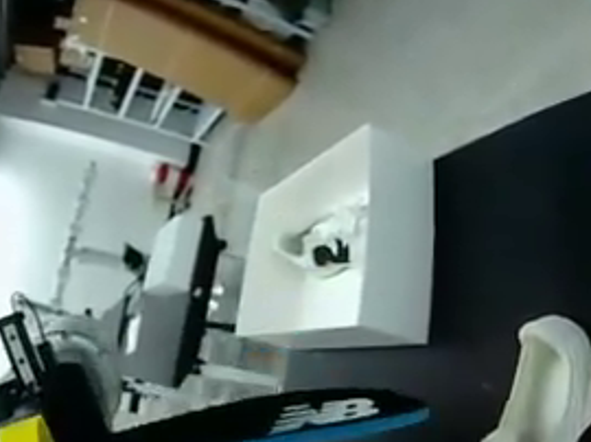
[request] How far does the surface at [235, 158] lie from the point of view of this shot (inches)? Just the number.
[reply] 168.3
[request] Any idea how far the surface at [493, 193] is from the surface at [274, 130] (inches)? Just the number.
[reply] 121.7
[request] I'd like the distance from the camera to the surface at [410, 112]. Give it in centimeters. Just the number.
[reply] 216.4
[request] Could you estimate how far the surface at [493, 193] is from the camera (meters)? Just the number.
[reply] 0.628
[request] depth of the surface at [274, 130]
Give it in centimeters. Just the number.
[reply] 361.6
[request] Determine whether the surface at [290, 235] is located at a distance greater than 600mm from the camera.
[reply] Yes
